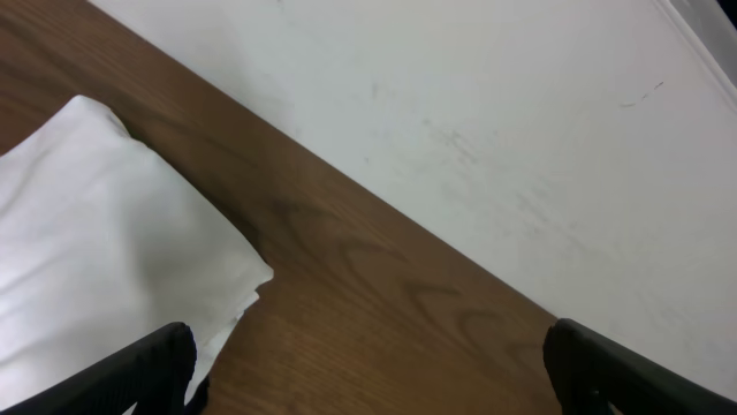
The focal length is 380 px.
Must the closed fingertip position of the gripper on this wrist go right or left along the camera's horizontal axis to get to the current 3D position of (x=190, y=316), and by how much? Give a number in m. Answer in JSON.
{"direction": "left", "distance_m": 0.125}

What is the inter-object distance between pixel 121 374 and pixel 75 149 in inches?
9.56

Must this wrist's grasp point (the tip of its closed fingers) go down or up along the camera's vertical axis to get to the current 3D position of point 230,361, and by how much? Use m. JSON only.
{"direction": "down", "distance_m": 0.103}

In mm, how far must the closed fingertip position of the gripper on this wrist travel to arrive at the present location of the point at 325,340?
319

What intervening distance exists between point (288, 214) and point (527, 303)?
0.444 metres

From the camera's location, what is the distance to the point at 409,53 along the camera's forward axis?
1.178ft

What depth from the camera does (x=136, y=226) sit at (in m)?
0.252

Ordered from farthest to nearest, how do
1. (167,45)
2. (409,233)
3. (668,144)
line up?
1. (409,233)
2. (167,45)
3. (668,144)

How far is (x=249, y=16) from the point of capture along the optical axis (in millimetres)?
366

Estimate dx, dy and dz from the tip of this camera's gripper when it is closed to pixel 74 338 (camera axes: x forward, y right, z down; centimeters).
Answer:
(12.5, -17.6, 4.4)

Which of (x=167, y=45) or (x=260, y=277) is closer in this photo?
(x=260, y=277)

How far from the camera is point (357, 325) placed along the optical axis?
42.3 cm

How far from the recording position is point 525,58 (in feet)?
1.110

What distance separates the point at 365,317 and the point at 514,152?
25.3 cm

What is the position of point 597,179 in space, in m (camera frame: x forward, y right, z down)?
(0.422, 0.257, -0.033)

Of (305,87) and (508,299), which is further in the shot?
(508,299)

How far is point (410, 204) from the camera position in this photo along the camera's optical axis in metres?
0.525

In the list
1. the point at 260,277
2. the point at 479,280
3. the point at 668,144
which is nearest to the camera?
the point at 260,277

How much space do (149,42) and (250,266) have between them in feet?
1.001

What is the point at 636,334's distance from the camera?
25.31 inches

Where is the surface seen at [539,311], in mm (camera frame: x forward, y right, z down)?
(646, 292, 180)

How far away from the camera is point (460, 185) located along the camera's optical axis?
475 mm

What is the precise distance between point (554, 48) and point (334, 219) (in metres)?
0.294

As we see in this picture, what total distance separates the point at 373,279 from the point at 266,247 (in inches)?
5.50

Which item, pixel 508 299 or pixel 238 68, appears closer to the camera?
pixel 238 68

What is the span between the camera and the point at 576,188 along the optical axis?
17.25 inches

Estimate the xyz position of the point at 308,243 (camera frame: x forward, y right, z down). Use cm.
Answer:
(43.0, -7.2, 4.1)
